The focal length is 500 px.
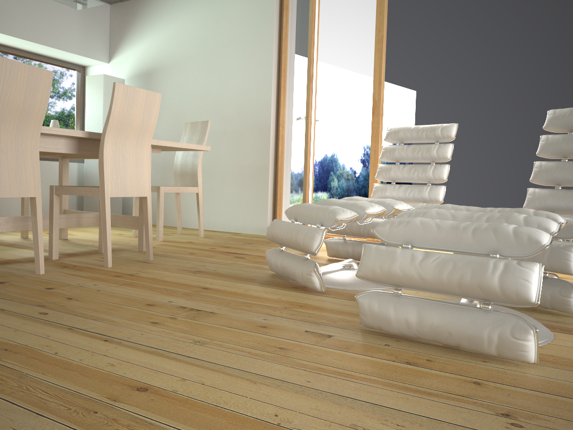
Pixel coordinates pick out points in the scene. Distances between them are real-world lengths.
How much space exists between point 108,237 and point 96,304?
34.2 inches

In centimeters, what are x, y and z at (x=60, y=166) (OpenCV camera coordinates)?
(-175, -26, 385)

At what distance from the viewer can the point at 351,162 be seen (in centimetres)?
2631

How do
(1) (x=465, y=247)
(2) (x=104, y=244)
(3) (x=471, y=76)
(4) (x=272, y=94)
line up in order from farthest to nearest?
(4) (x=272, y=94)
(3) (x=471, y=76)
(2) (x=104, y=244)
(1) (x=465, y=247)

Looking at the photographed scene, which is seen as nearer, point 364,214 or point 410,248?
point 410,248

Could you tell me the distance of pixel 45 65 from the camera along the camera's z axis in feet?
17.8

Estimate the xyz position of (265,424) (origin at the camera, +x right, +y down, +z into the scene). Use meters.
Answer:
(-0.04, 0.47, 1.03)

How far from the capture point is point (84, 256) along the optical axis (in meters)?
3.08

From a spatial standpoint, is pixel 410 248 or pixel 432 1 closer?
pixel 410 248

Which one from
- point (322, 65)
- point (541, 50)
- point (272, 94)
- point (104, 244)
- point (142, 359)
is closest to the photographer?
point (142, 359)

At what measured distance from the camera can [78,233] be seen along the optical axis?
4.28 meters

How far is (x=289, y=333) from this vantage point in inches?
65.0

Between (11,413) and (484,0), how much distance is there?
158 inches

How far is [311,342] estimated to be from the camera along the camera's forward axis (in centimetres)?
157

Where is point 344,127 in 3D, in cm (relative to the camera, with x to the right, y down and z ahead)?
(301, -375, 2576)

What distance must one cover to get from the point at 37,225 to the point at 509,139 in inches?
128

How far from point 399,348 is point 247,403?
0.61 metres

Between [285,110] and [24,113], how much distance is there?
2.49 meters

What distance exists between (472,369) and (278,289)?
3.59ft

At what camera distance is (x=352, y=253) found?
10.4 feet

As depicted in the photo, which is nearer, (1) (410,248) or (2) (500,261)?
(2) (500,261)

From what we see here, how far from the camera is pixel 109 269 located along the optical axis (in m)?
2.68

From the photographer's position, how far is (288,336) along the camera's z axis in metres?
1.63
